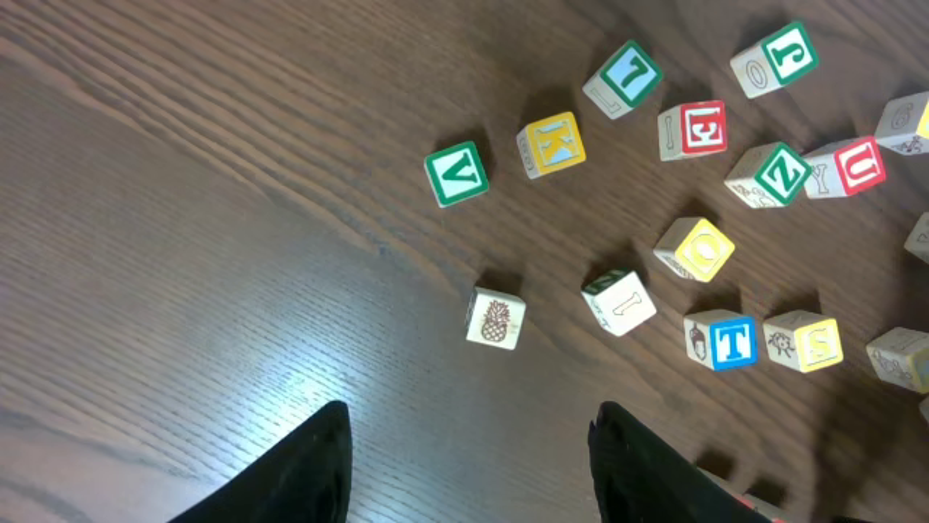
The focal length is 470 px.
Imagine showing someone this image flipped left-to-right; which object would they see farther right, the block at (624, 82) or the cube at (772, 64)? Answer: the block
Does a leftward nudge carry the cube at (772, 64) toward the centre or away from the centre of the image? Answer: toward the centre
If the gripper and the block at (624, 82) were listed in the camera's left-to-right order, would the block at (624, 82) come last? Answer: yes
